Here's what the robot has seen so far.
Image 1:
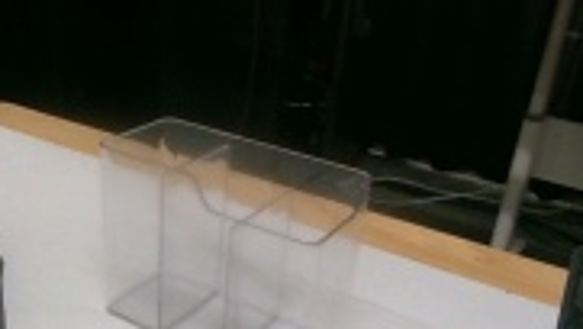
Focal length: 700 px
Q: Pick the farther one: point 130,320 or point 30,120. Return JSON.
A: {"estimate": "point 30,120"}
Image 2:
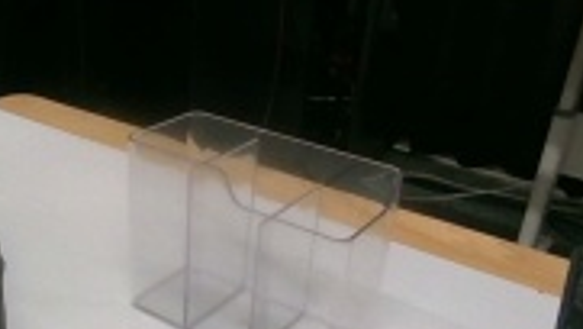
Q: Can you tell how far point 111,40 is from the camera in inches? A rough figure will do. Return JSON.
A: {"estimate_in": 66}
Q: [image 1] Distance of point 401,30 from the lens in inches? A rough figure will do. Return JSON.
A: {"estimate_in": 90}
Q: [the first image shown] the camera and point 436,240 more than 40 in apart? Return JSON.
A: {"estimate": false}
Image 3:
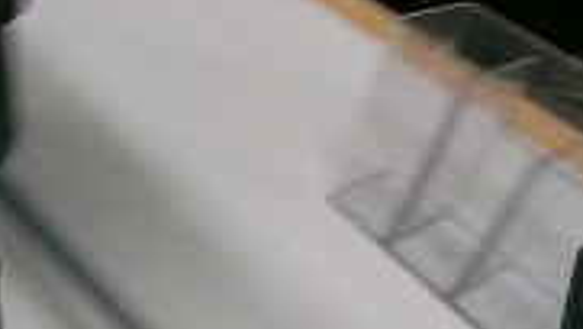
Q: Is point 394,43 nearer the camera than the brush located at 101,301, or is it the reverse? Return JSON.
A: {"estimate": "brush located at 101,301"}
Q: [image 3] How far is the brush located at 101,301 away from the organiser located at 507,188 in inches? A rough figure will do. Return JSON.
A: {"estimate_in": 7}
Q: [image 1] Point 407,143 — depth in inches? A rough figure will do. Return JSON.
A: {"estimate_in": 94}
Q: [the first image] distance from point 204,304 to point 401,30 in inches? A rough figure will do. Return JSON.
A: {"estimate_in": 80}
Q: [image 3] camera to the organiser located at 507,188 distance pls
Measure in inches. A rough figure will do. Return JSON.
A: {"estimate_in": 12}
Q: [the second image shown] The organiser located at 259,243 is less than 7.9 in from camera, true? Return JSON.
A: {"estimate": false}
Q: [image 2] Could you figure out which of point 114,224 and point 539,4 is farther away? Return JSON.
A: {"estimate": "point 539,4"}
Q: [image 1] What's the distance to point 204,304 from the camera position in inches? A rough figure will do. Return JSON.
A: {"estimate_in": 14}
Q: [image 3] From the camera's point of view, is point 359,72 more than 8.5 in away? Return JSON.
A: {"estimate": true}
